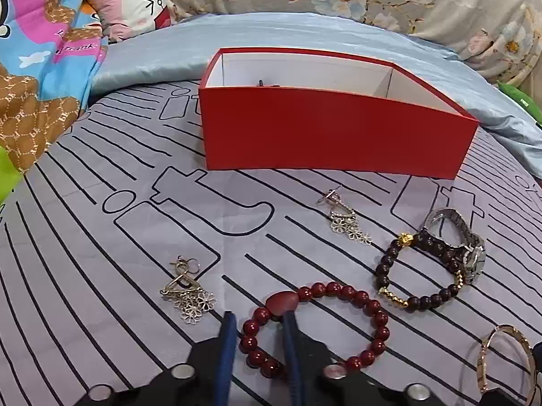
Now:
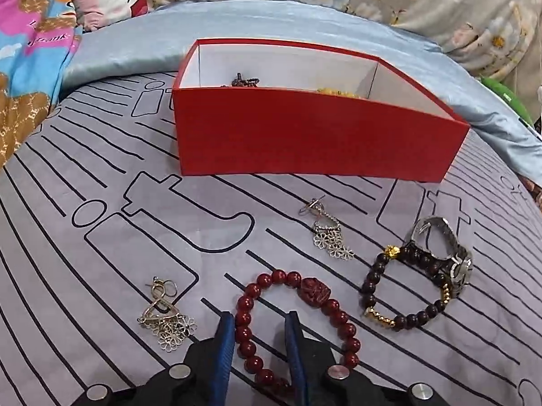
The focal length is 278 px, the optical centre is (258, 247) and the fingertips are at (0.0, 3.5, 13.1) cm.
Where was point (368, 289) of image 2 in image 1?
[382, 271]
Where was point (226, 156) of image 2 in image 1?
[249, 152]
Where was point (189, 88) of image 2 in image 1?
[214, 87]
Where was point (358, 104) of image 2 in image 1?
[370, 103]
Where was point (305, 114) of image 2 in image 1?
[321, 112]
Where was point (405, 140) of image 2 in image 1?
[417, 136]
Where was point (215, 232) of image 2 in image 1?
[238, 218]
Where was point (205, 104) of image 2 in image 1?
[229, 103]
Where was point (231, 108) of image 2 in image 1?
[253, 106]
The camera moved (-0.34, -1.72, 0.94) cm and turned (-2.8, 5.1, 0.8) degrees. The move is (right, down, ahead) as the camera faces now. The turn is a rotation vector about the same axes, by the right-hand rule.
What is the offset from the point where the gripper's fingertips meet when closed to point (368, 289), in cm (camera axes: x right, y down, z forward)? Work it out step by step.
Same point in image 1: (382, 271)
Lens distortion: small
Without the rotation = (382, 271) rotated by (2.8, -5.1, -0.8) degrees = (353, 255)
Parallax in y = 255 - 289 = -34 px
Pixels from centre = 255 - 247 = 8 px
Depth = (focal length * move down - pixels from centre * move ahead) / parallax = (278 * (-1.72) - 8 * 0.94) / (-34) = (-478.16 - 7.52) / (-34) = -485.68 / (-34) = 14.3 cm
Right of the camera: about 6.1 cm
Down from the camera: about 2.3 cm
From the fingertips = (right, down, depth) - fingertips = (6.1, 2.3, 14.3) - (0.0, 3.5, 13.1) = (6.1, -1.2, 1.2) cm
Between the fingers? no
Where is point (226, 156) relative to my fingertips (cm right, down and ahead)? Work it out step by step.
Same point in image 1: (249, 152)
Lens distortion: small
Without the rotation = (249, 152) rotated by (2.8, -5.1, -0.8) degrees = (222, 136)
Parallax in y = 136 - 156 = -20 px
Pixels from centre = 136 - 247 = -111 px
Depth = (focal length * move down - pixels from centre * move ahead) / parallax = (278 * (-1.72) - (-111) * 0.94) / (-20) = (-478.16 - (-104.34)) / (-20) = -373.82 / (-20) = 18.7 cm
Right of the camera: about -2.2 cm
Down from the camera: about -6.4 cm
From the fingertips = (right, down, depth) - fingertips = (-2.2, -6.4, 18.7) - (0.0, 3.5, 13.1) = (-2.2, -9.9, 5.6) cm
Between the fingers? no
